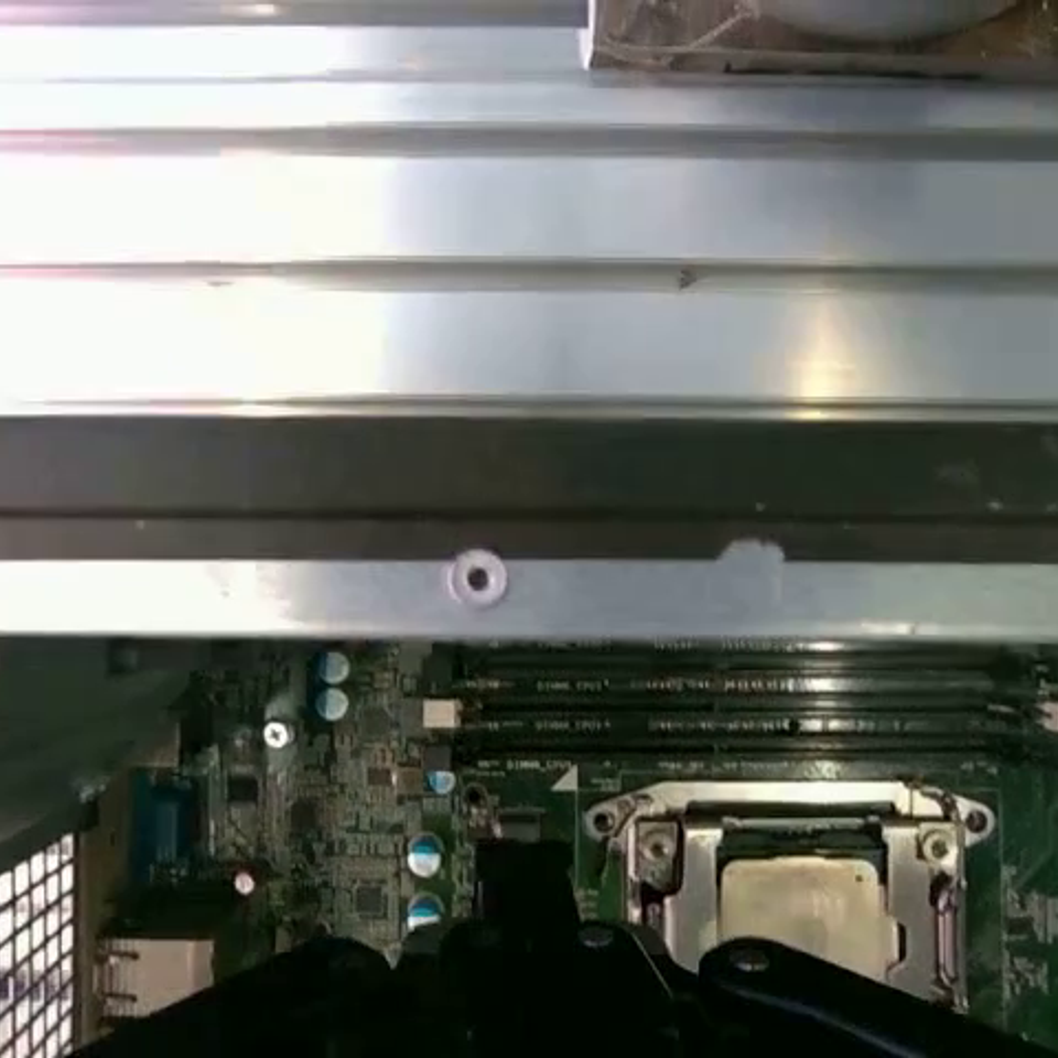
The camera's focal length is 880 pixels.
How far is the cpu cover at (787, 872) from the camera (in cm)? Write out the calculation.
Actual size ≈ 9.2 cm
Edge pixels: (590, 840), (964, 901)
Size in the image = √((964 − 590)² + (901 − 840)²) = 379 px
Depth = focal length × actual size / size in the image = 880 × 9.2 / 379 = 21.4 cm
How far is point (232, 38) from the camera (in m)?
0.253
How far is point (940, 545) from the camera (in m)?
0.073
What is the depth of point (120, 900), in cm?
19.9
